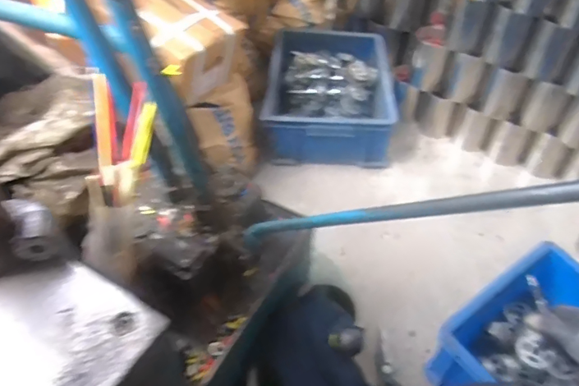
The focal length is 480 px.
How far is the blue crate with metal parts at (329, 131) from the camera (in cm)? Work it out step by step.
Edge pixels: (259, 112), (399, 112)
True span ≈ 35.4 cm
Apparent span = 399 - 259 = 140 px
Depth = focal length × true span / apparent span = 480 × 35.4 / 140 = 121.4 cm
